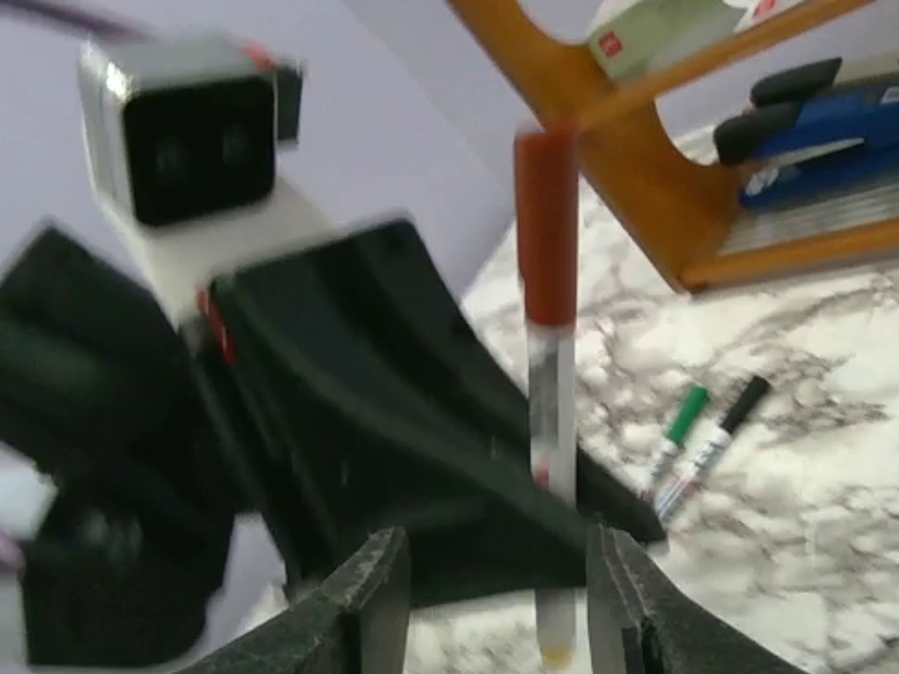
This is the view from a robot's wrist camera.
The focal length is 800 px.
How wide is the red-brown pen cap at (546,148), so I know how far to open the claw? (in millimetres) 11 mm
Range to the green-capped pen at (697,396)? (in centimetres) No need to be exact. 50 cm
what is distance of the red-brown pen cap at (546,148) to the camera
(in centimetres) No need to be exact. 14 cm
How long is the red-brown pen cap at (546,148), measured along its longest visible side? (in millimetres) 37 mm
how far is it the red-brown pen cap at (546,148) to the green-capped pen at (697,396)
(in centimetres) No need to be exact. 37 cm
